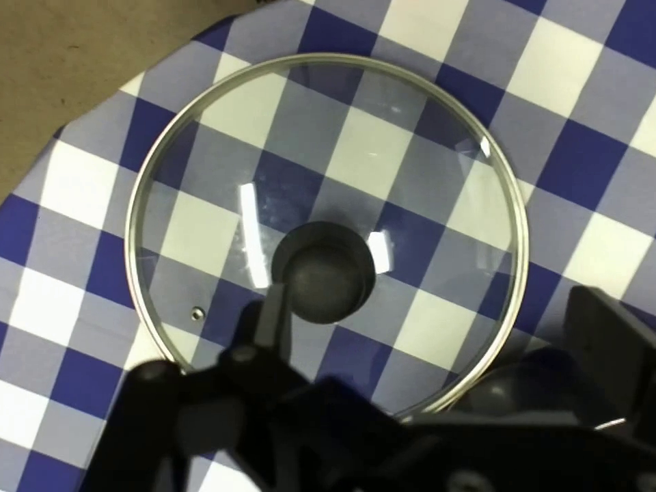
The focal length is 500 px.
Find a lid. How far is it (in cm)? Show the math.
Position in the image: (323, 142)
Endpoints: (137, 182), (526, 268)
Size in the image = √((526 − 137)² + (268 − 182)²) = 398 px
True size ≈ 24.9 cm
Distance = focal length × true size ÷ size in the image = 500 × 24.9 ÷ 398 = 31.3 cm
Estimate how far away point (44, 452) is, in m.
0.365
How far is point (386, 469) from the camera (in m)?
0.077
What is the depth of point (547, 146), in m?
0.304
